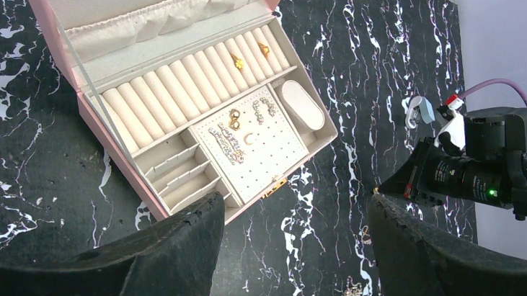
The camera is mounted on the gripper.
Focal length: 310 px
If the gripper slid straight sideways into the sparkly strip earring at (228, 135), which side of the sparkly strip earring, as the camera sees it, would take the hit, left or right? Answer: Right
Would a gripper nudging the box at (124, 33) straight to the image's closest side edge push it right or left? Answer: Left
